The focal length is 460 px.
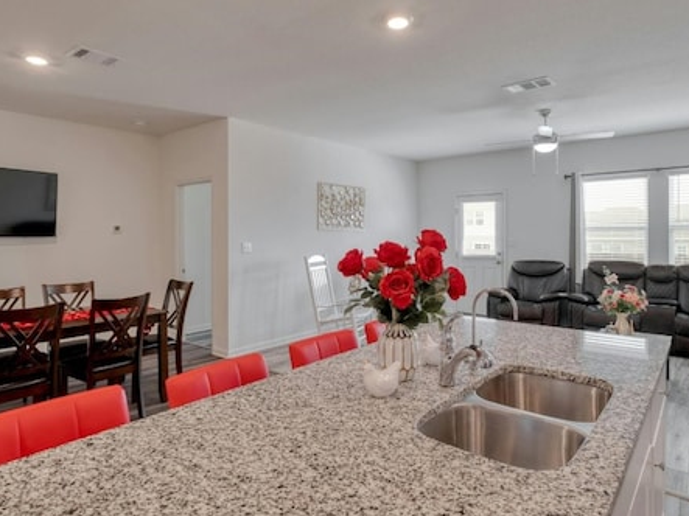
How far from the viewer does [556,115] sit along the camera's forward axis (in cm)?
468

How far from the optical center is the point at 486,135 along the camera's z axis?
5.65 metres

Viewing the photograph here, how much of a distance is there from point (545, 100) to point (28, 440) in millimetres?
4418

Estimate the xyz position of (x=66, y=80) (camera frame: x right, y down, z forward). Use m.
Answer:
(-2.21, -1.43, 3.66)

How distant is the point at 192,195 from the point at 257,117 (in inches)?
76.5

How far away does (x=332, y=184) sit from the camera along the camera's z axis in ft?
20.1

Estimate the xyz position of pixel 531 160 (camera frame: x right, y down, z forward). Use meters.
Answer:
(2.75, -1.43, 6.49)

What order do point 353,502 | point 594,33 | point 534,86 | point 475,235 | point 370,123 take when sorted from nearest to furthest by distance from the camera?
point 353,502 → point 594,33 → point 534,86 → point 370,123 → point 475,235

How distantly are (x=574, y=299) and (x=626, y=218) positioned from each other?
145 centimetres

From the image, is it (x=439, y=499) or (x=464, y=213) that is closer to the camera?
(x=439, y=499)

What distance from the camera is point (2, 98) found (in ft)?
13.8

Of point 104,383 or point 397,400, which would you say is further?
point 104,383

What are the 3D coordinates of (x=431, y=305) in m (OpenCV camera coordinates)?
(0.28, 0.15, 1.45)

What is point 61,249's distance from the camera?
5034 millimetres

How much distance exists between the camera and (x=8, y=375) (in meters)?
2.80

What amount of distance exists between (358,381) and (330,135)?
463cm

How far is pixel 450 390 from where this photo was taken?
1.45 meters

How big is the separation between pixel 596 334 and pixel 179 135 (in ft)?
16.1

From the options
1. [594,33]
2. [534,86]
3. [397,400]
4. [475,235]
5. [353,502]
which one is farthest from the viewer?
[475,235]

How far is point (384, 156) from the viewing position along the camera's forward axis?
277 inches

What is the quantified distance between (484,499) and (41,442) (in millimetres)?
1120

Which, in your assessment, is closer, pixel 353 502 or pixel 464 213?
pixel 353 502

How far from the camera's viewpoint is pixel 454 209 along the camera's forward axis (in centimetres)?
734
